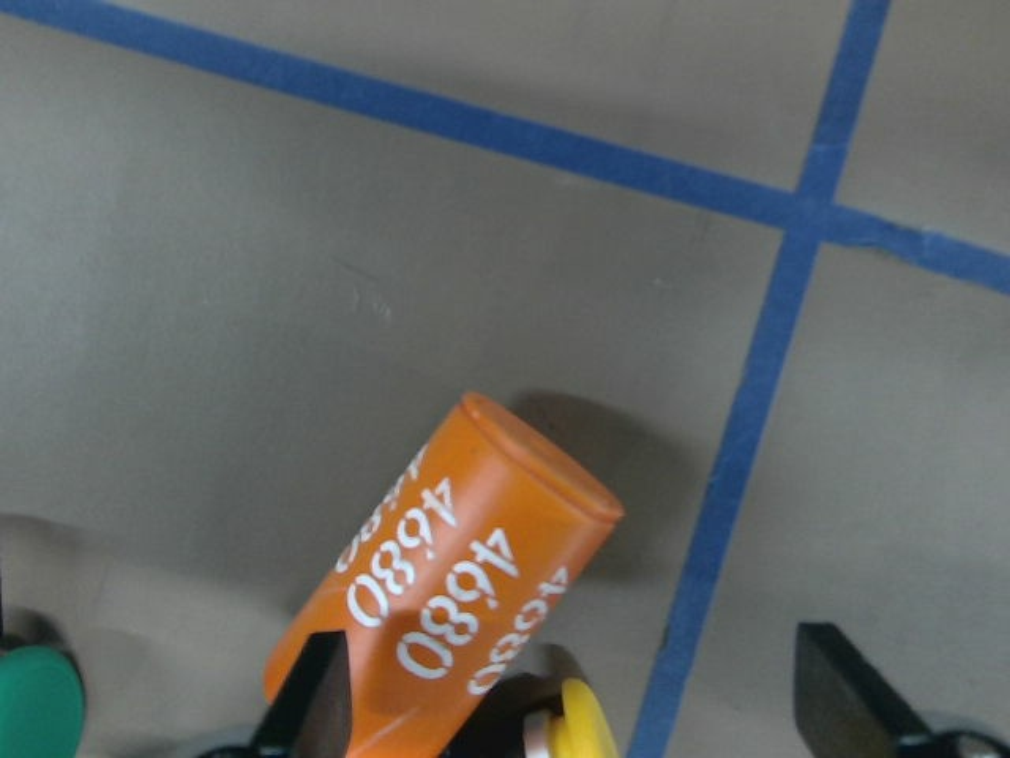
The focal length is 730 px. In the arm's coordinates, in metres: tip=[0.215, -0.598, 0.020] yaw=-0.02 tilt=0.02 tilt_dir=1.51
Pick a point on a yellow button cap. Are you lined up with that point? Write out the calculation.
Yellow button cap: pixel (589, 730)
Going straight down, the gripper lands at: (554, 581)
Offset right in the picture: about 0.007 m
Offset up in the picture: about -0.028 m
Picture right, in the arm's axes = (cos(yaw), sin(yaw)) = (cos(-0.02), sin(-0.02)) = (1.000, -0.020)
Picture up, in the arm's axes = (-sin(yaw), cos(yaw)) = (0.020, 1.000)
Move = offset right * picture right + offset up * picture up = 0.007 * (1.000, -0.020) + (-0.028) * (0.020, 1.000) = (0.006, -0.028) m
Target = tip + move = (0.215, -0.598) + (0.006, -0.028) = (0.221, -0.626) m
Length of the move = sqrt(0.006^2 + (-0.028)^2) = 0.029 m
Lined up (within 0.02 m)? 0.029 >= 0.02, so no
